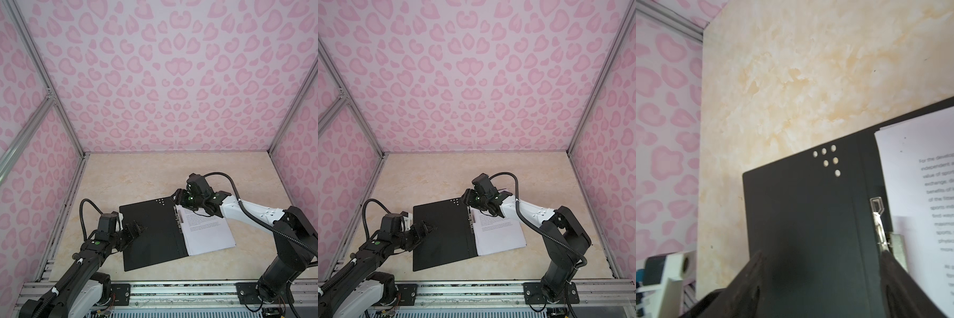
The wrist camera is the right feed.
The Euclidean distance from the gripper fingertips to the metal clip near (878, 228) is 10.5 cm.
